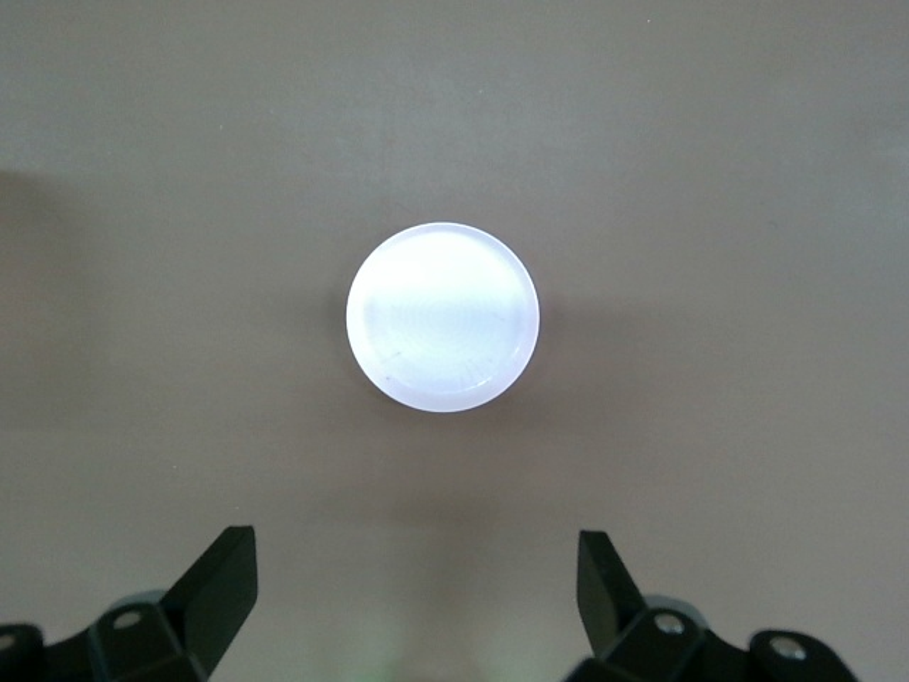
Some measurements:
Q1. What does the white plate measure across?
[A] 19 centimetres
[B] 35 centimetres
A1. [A]

Q2. Quick one: depth of the white plate?
[A] 54 centimetres
[B] 91 centimetres
A2. [A]

